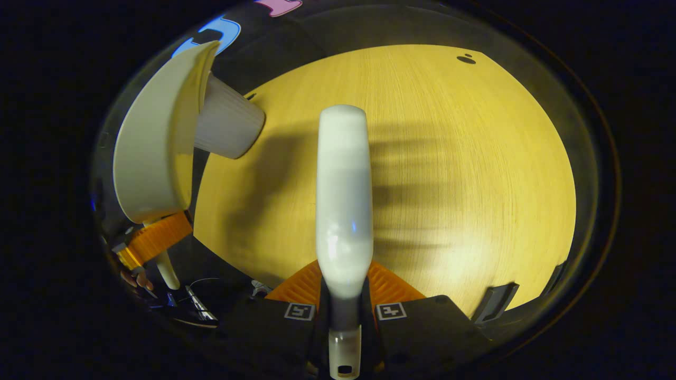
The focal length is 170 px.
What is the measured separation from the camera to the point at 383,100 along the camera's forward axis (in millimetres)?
255

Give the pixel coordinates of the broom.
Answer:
(344, 200)

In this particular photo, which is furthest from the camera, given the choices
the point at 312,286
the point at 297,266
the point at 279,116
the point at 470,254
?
the point at 279,116

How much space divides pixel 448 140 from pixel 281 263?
36.8 cm

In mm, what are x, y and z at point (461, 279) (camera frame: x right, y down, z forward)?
(166, 132, 156)

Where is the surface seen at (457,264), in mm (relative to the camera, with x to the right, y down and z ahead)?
(157, 106, 164)

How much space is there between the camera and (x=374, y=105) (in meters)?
0.26

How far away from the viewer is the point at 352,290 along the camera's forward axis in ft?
0.30

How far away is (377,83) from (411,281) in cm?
39.9

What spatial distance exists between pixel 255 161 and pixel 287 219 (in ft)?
0.62

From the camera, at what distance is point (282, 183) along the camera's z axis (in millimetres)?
312

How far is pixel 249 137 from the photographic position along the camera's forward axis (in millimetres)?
369

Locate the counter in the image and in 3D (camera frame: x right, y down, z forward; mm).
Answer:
(448, 158), at (153, -57, 196)

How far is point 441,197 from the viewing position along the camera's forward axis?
0.19 metres

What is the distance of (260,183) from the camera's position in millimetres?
341

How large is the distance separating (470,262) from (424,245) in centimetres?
7.8

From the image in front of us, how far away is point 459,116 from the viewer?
194mm

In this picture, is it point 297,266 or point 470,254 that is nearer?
point 470,254

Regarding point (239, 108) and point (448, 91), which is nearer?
point (448, 91)
